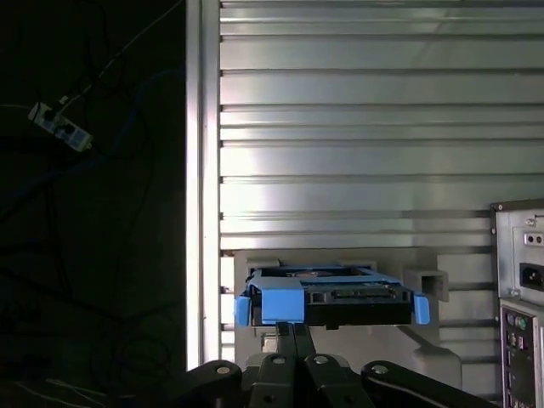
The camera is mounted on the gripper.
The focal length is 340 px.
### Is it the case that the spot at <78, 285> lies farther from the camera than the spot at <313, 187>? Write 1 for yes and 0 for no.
1

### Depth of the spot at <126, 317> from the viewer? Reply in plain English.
Estimated at 1.179m.

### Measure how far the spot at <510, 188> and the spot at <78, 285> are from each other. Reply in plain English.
Roughly 1.280m in a straight line.

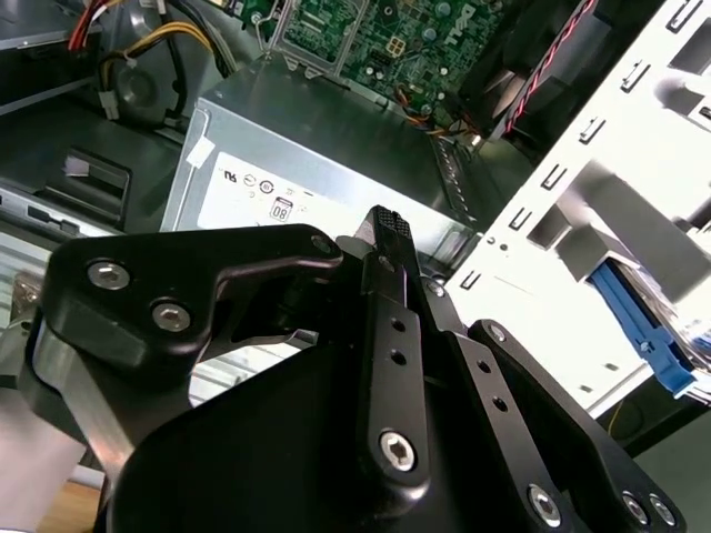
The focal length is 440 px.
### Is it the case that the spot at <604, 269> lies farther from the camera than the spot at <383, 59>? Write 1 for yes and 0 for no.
1

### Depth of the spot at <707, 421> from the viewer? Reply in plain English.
Estimated at 1.609m.

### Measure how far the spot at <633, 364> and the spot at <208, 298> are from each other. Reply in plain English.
Roughly 0.526m in a straight line.

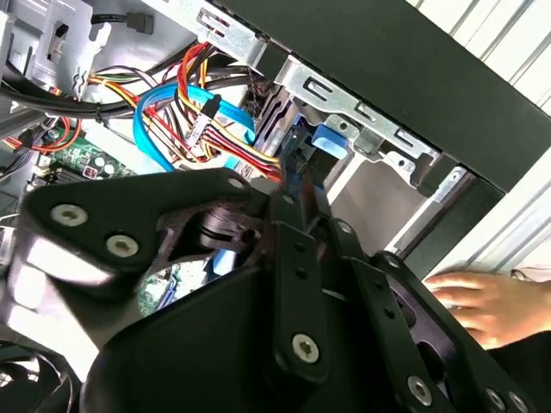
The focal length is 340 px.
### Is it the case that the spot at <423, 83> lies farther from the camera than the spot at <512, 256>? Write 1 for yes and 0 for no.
0

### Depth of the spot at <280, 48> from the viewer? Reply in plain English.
Estimated at 0.130m.

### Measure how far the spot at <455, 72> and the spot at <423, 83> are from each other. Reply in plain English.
Roughly 0.013m in a straight line.

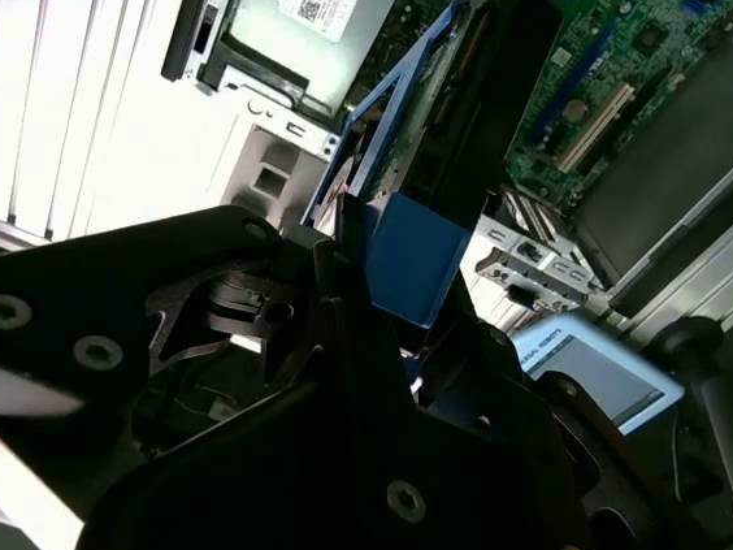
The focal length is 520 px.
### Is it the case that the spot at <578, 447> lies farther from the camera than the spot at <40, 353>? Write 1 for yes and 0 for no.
1

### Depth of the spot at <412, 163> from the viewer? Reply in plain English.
Estimated at 0.133m.

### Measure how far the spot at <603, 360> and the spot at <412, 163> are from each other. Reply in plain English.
Roughly 0.546m in a straight line.

